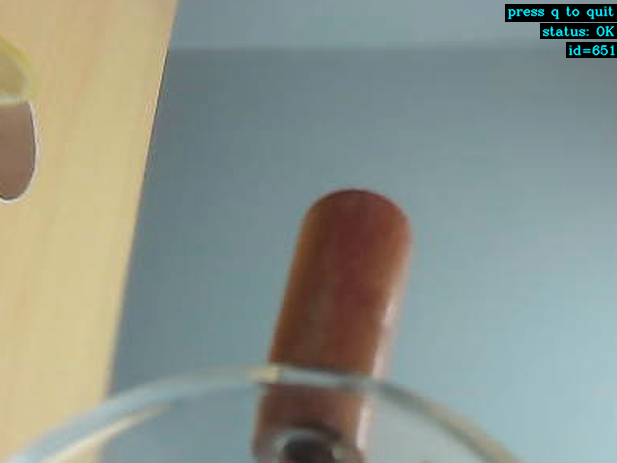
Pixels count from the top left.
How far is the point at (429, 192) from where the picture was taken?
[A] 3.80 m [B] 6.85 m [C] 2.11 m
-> C
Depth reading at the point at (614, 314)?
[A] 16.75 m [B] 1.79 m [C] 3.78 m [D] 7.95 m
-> B
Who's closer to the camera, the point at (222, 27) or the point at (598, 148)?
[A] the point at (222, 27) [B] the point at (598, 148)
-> B
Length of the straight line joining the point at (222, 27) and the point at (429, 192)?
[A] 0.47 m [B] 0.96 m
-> B
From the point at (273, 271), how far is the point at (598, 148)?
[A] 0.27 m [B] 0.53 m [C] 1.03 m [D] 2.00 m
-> C
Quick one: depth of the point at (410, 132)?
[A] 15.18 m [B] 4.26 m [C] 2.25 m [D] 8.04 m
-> C
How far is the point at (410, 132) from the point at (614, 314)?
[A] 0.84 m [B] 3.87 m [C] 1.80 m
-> A
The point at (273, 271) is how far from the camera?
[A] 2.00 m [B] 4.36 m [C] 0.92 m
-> A
